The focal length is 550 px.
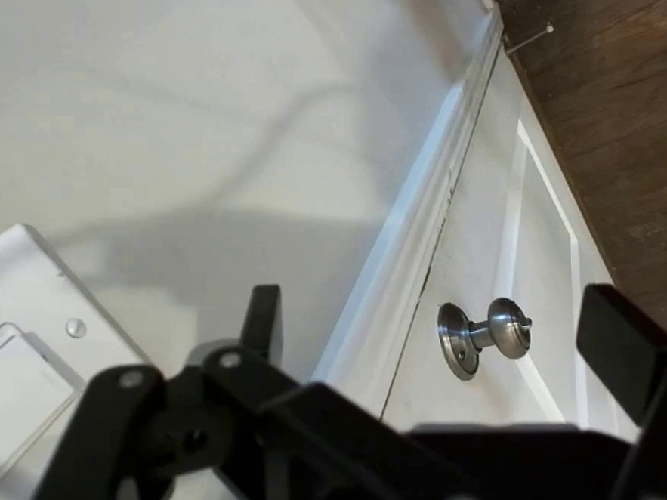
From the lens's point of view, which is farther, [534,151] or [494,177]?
[534,151]

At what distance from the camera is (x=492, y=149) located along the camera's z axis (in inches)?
33.14

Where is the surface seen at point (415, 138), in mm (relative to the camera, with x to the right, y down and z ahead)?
(82, -112, 561)

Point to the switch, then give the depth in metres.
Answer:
(22, 364), 0.174 metres

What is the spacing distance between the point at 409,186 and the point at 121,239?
308 mm

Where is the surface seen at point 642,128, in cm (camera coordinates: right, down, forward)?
(70.9, -28.0, 127.9)

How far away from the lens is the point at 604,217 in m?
1.422

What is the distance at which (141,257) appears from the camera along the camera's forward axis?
0.235 metres

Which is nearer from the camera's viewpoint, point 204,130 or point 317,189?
point 204,130

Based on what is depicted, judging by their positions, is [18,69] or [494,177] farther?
[494,177]

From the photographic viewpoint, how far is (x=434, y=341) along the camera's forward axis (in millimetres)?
455

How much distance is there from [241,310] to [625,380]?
0.180m

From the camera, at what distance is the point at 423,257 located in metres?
0.456

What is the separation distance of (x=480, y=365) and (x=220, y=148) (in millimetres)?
338

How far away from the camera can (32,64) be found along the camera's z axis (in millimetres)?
224

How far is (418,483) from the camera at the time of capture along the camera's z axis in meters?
0.073

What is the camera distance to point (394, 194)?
0.474 meters

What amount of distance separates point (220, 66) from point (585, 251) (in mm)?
1134
